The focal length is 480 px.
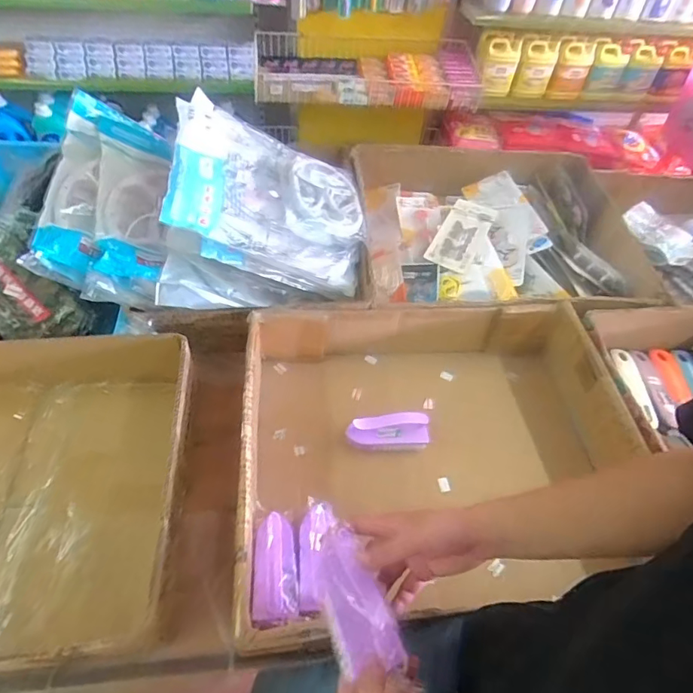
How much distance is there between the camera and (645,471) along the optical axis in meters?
0.47

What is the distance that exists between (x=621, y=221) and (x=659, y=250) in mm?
104

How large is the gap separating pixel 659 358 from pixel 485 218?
44.4 centimetres

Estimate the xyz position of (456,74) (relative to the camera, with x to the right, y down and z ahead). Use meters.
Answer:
(0.435, -1.071, 1.885)

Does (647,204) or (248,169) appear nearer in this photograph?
(248,169)

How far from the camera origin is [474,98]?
6.237ft

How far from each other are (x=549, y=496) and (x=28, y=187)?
1059mm

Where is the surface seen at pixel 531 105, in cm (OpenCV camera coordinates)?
(80.3, -104.8, 207.5)

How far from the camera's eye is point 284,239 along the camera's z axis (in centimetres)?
84.4

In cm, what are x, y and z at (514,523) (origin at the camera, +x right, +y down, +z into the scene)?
(16.9, 17.8, 48.2)

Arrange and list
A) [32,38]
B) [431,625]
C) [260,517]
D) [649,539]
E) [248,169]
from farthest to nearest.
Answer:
[32,38] → [248,169] → [260,517] → [431,625] → [649,539]

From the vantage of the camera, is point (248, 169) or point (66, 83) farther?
point (66, 83)

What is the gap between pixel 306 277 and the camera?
86.1 cm

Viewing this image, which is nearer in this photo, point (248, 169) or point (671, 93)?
point (248, 169)

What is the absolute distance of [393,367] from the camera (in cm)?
92.9

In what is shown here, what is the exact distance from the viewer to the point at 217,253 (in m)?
0.78

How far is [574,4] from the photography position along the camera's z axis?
67.51 inches

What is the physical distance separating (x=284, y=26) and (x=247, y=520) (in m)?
1.93

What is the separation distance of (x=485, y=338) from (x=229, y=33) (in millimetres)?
1671

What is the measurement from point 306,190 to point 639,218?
0.78 m

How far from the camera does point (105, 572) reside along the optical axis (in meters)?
0.68

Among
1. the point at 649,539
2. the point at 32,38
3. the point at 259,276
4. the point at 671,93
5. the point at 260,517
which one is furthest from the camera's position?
the point at 671,93

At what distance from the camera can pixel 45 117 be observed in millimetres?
1983
